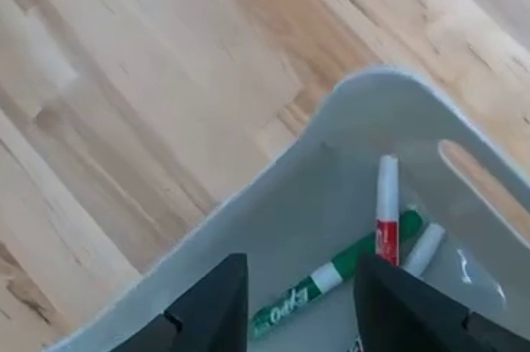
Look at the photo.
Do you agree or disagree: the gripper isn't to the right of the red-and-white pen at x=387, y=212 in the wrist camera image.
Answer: agree
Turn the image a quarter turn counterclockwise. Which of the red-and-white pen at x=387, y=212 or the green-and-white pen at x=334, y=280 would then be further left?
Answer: the red-and-white pen
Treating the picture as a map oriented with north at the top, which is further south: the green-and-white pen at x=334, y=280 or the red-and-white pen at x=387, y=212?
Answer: the green-and-white pen
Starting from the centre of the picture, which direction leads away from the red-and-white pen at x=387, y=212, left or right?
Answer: left
